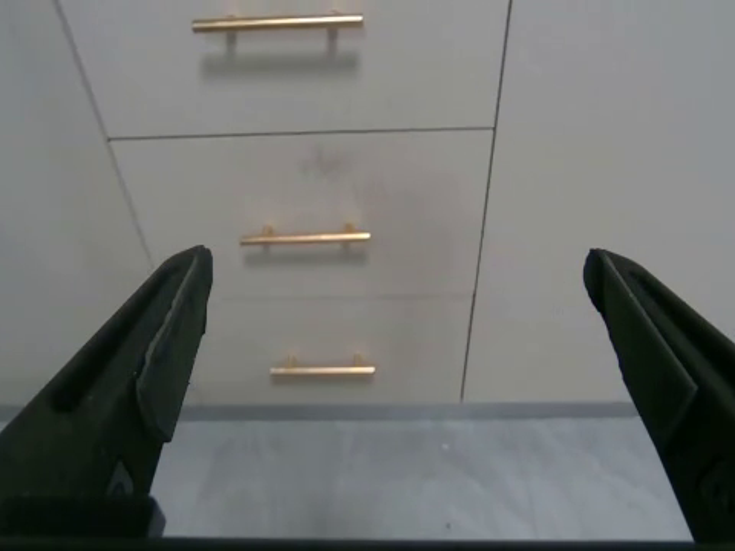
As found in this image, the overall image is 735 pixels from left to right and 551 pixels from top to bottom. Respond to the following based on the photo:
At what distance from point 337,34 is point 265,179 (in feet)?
0.593

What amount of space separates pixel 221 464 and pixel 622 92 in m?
0.781

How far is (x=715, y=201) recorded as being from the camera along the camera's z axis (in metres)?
0.615

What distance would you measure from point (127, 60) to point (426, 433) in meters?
0.689

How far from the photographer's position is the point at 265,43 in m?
0.483

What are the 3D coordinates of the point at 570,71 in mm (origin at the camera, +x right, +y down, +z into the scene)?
(211, -213, 515)

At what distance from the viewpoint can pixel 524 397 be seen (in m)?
0.868

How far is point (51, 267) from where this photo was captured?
0.660 m

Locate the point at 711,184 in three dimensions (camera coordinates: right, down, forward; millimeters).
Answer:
(417, -111, 600)

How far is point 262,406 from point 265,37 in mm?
620

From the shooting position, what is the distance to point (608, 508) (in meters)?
0.760

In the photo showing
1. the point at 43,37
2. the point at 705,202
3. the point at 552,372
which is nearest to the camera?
the point at 43,37

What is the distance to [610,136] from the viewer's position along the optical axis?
56.1 cm

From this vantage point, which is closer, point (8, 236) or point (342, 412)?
point (8, 236)

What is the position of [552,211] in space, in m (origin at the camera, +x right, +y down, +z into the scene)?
(0.230, -0.080, 0.622)

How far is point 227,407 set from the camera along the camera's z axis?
34.77 inches

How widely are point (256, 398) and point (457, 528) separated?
15.31 inches

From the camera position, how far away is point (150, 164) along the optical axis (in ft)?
1.832

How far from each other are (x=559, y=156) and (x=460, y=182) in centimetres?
11.7

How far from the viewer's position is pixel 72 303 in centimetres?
70.7

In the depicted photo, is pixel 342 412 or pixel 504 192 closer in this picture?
pixel 504 192

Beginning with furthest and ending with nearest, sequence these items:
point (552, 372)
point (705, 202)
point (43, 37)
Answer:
point (552, 372), point (705, 202), point (43, 37)

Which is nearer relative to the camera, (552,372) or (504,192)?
(504,192)
